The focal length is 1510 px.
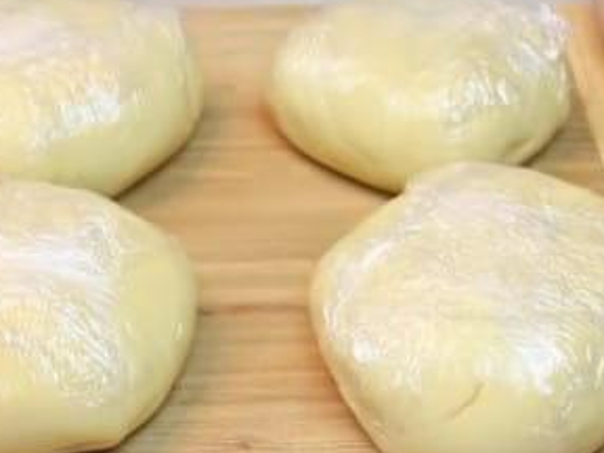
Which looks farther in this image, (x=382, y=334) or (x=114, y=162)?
(x=114, y=162)

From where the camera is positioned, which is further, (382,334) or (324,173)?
(324,173)

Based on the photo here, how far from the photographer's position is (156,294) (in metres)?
0.73

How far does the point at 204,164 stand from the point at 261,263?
4.1 inches

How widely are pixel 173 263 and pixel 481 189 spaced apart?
0.53 ft

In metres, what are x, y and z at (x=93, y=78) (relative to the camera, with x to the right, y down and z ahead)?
(-0.12, -0.08, 0.85)

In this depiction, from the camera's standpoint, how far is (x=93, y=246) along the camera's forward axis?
2.40ft

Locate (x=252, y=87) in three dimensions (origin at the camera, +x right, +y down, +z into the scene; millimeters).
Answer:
(-32, -90, 965)

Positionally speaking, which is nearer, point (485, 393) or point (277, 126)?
point (485, 393)

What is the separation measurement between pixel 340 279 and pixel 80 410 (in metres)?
0.15

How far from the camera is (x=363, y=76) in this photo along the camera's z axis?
866 mm

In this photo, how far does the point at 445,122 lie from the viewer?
848 millimetres

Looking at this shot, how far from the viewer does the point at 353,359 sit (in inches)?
27.4

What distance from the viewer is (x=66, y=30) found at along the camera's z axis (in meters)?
0.88

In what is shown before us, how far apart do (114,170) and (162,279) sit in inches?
5.2

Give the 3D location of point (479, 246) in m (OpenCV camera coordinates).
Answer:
(0.08, 0.01, 0.73)

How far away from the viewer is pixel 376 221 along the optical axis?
78cm

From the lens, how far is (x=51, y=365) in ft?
2.22

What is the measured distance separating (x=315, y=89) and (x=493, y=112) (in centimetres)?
10

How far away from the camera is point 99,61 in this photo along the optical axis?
86cm

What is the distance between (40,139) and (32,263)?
0.13m
